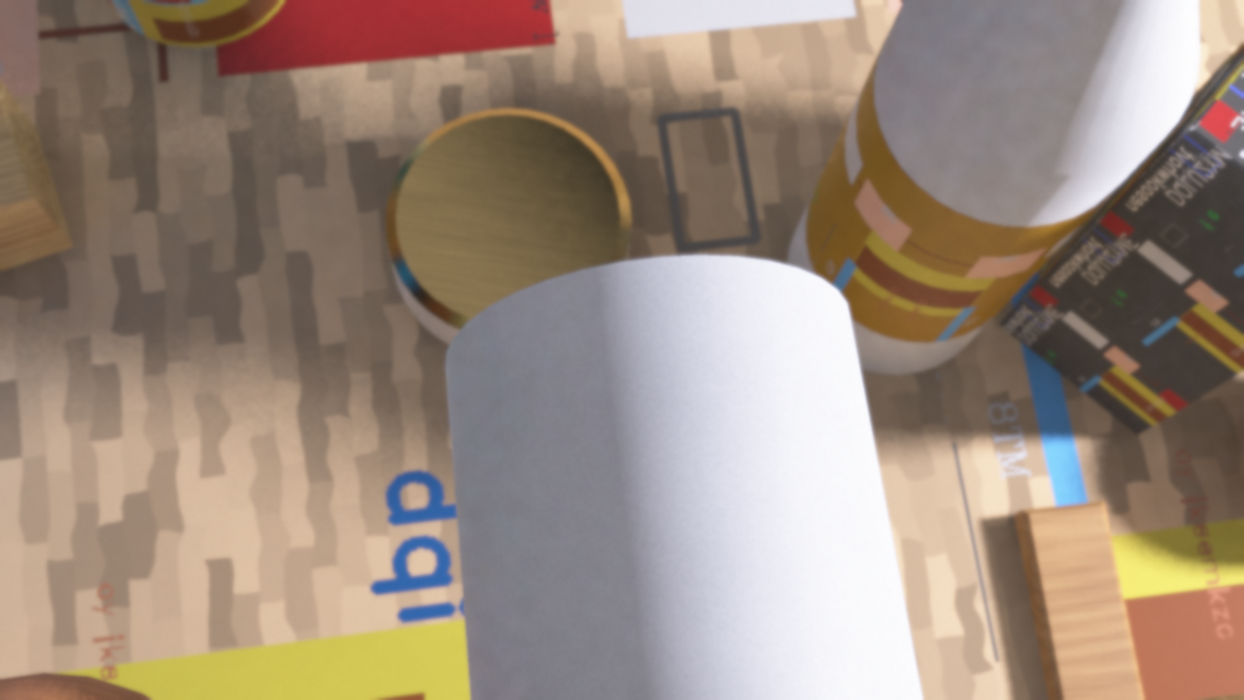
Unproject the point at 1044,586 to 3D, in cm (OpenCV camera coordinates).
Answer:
(14.4, 8.1, 53.4)

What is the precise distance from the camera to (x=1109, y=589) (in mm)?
535

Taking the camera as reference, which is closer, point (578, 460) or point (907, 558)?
point (578, 460)

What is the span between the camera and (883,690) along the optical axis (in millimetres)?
234

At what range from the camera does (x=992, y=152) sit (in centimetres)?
38.6

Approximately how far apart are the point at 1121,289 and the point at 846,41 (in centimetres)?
16.4

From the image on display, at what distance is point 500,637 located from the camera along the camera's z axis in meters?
0.24

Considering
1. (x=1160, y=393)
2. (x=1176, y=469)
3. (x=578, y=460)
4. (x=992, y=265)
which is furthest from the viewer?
(x=1176, y=469)

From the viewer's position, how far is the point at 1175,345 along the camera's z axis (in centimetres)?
49.6

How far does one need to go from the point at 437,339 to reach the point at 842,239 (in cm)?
15.4

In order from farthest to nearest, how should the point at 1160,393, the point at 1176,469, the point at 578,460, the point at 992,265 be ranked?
the point at 1176,469 → the point at 1160,393 → the point at 992,265 → the point at 578,460

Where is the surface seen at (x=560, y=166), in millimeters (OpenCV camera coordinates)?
(-21, -64, 542)

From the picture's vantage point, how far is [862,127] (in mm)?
444

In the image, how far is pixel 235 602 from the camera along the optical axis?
0.53m

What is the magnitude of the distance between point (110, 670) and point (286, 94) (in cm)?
21.6

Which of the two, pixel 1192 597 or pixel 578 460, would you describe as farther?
pixel 1192 597

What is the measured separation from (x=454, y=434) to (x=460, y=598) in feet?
0.91

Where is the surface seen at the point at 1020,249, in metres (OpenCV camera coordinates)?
(0.112, -0.028, 0.440)

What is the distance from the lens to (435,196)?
1.760 ft

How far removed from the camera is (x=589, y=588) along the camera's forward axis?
0.761ft

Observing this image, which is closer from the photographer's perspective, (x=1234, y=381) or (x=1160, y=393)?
(x=1160, y=393)

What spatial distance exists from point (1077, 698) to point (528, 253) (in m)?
0.24

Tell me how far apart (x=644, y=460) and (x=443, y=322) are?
301mm
